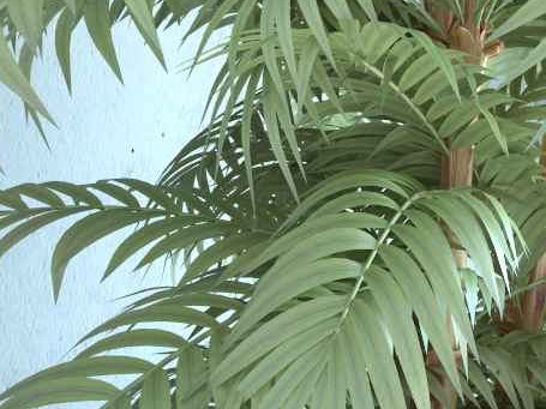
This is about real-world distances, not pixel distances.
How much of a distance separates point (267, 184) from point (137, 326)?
1.00m

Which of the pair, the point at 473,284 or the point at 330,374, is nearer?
the point at 330,374

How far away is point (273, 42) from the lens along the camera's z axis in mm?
602

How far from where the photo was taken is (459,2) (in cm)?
79

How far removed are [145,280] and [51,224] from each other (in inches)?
8.0

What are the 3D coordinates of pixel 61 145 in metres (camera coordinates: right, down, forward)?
(-0.35, -0.10, 1.82)

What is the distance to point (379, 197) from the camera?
70 cm

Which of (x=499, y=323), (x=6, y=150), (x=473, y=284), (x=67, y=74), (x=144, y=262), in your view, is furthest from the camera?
(x=6, y=150)

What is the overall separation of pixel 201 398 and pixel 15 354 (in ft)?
4.13

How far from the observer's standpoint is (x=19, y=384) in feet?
2.21

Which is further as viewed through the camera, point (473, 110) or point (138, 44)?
point (138, 44)

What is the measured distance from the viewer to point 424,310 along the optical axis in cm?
63

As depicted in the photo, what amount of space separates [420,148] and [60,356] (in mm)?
1181

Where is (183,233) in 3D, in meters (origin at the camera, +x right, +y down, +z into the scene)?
(-0.06, 0.02, 0.77)

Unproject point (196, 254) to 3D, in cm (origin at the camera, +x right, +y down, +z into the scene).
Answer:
(-14, 9, 197)

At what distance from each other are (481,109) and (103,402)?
1.36 m

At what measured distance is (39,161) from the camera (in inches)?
71.1

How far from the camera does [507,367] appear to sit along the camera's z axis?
834 millimetres

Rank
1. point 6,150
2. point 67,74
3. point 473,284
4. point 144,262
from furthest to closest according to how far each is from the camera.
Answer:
1. point 6,150
2. point 473,284
3. point 144,262
4. point 67,74

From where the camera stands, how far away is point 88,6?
0.68 metres

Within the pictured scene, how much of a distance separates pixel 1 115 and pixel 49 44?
14 centimetres

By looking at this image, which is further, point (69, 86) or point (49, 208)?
point (49, 208)

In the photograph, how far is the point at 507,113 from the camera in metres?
0.87
